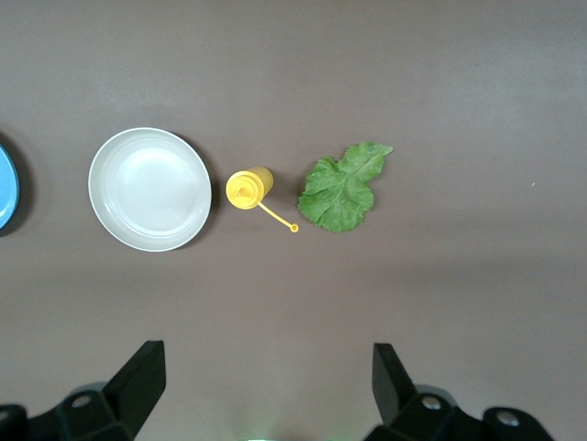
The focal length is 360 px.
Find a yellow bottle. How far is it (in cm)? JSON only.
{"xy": [249, 186], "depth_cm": 43.3}
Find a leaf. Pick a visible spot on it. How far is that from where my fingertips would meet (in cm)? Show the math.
Where the fingertips would meet: at (272, 351), depth ~ 16.4 cm
Leaf: at (335, 201), depth ~ 57.8 cm
Forward = object depth - fingertip depth = 57.8 - 16.4 = 41.4 cm
Right of the fingertips ~ 7.5 cm
Down from the fingertips ~ -9.3 cm
Total distance = sqrt(forward**2 + right**2 + down**2) = sqrt(41.4**2 + 7.5**2 + (-9.3)**2) = 43.1 cm
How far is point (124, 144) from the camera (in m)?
0.558
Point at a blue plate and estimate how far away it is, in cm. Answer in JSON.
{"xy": [9, 178], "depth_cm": 57.6}
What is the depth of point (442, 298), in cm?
61.2
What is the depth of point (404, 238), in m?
0.592
